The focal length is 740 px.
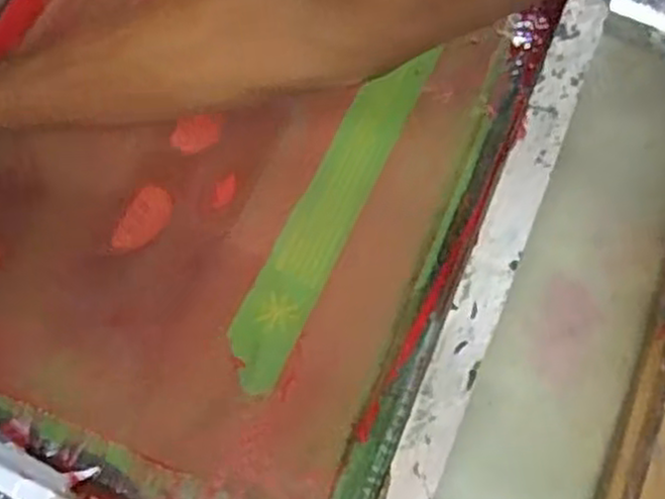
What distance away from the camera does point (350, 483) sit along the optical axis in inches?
18.44

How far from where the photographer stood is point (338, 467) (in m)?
0.47

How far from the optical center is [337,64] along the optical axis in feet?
1.23

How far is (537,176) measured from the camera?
19.43 inches

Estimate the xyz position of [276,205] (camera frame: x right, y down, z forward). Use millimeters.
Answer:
(-39, -32, 525)

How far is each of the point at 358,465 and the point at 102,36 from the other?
303mm

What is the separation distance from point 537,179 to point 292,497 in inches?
10.21

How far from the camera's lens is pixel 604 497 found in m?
0.48

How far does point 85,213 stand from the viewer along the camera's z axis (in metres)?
0.51

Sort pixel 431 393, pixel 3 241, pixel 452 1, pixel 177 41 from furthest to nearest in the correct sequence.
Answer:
pixel 3 241, pixel 431 393, pixel 177 41, pixel 452 1

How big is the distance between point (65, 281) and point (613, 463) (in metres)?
0.38

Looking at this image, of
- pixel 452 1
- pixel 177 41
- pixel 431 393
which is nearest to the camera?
pixel 452 1

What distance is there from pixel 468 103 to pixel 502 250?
134 mm

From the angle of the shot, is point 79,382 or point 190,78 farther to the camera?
point 79,382

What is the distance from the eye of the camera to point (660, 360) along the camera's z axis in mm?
503

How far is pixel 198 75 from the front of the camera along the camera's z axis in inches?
15.79

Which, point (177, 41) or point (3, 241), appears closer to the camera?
point (177, 41)

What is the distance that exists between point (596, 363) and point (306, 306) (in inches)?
8.49

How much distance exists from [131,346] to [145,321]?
0.02m

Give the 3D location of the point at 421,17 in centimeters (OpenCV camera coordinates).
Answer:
(4.1, -10.8, 34.0)

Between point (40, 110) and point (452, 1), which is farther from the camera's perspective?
point (40, 110)

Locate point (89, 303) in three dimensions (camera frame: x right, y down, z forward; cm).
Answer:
(-16.2, 3.5, 49.1)

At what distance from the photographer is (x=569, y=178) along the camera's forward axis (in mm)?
575
